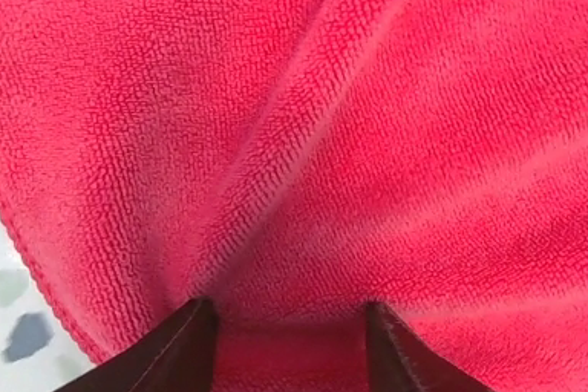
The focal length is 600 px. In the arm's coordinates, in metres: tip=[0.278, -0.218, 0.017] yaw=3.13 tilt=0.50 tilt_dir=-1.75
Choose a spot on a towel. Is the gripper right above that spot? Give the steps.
Towel: at (472, 86)
Spot straight below the gripper: (287, 313)
Gap right in the picture ≈ 0.042 m
Gap up in the picture ≈ 0.055 m
Picture right, in the arm's axes = (cos(yaw), sin(yaw)) = (cos(3.13), sin(3.13)) = (-1.000, 0.012)
Picture up, in the arm's axes = (-sin(yaw), cos(yaw)) = (-0.012, -1.000)
Move = gap right × picture right + gap up × picture up = 0.042 × (-1.000, 0.012) + 0.055 × (-0.012, -1.000) = (-0.043, -0.054) m
Target = tip + move = (0.278, -0.218) + (-0.043, -0.054) = (0.235, -0.272) m
Length of the move = √((-0.043)² + (-0.054)²) = 0.069 m
Lined up (within 0.02 m)? 0.069 ≥ 0.02, so no
